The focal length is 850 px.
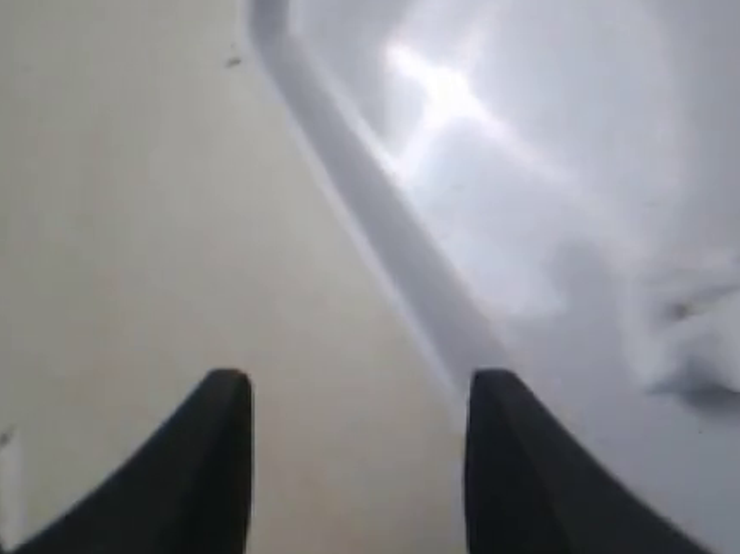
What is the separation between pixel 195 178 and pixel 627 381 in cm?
18.7

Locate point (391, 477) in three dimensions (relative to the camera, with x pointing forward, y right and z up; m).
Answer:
(0.236, 0.006, -0.054)

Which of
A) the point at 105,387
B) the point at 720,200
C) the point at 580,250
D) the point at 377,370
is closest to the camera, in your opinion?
the point at 720,200

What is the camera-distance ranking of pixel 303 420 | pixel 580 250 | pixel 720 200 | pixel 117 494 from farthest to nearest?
pixel 303 420 → pixel 580 250 → pixel 720 200 → pixel 117 494

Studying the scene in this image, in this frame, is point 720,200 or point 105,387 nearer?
point 720,200

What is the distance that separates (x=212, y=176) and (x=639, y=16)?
0.17 m

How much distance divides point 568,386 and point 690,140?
0.06m

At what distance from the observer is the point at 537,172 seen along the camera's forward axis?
0.667 feet

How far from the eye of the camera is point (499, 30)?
8.36 inches

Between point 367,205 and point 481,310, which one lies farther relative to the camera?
point 367,205

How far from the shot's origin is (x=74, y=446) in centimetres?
37.3

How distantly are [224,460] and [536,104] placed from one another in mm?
135

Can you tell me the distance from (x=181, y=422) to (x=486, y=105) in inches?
5.53

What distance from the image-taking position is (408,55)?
0.771 ft

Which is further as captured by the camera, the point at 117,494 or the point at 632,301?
the point at 632,301

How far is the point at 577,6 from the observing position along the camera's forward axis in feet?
0.64

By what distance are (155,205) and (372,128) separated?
0.414ft

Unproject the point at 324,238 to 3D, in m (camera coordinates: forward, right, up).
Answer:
(0.262, -0.014, 0.012)

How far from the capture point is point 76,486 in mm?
369

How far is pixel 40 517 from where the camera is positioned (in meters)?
0.39

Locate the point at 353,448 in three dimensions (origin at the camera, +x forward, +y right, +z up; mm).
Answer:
(248, -5, -49)

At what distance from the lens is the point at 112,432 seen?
350 mm

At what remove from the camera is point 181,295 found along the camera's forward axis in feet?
1.05
